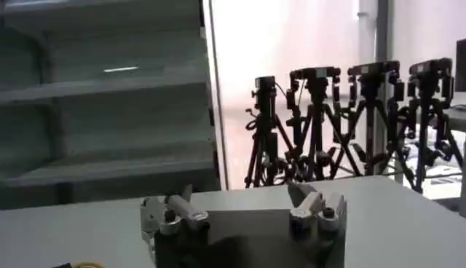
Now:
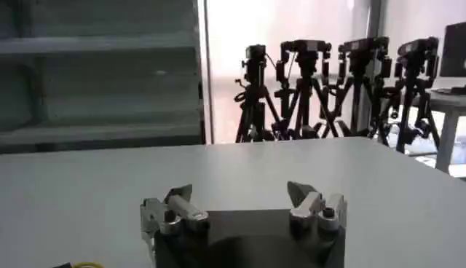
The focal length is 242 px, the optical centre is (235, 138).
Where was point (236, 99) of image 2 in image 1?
[247, 127]
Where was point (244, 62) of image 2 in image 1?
[254, 92]
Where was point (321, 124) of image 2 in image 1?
[335, 148]
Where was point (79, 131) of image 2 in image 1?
[95, 168]
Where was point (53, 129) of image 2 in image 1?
[70, 167]
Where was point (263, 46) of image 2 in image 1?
[273, 77]
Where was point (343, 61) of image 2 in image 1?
[353, 84]
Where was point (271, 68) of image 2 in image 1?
[281, 96]
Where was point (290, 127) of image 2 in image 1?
[303, 153]
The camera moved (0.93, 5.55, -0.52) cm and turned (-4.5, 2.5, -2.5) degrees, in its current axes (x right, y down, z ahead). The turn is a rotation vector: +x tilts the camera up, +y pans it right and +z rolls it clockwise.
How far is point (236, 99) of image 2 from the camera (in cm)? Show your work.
Match in image 1: (247, 127)
Lens distortion: small
Without the rotation = (247, 127) rotated by (4.5, -2.5, 2.5) degrees = (237, 108)
Parallax in y = 108 - 99 = 9 px, too small to triangulate
Depth by eye: about 133.9 cm
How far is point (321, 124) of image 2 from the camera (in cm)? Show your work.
Match in image 1: (335, 148)
Lens distortion: small
Without the rotation = (335, 148) rotated by (4.5, -2.5, 2.5) degrees = (323, 133)
Parallax in y = 133 - 124 = 9 px, too small to triangulate
Depth by eye: about 133.4 cm
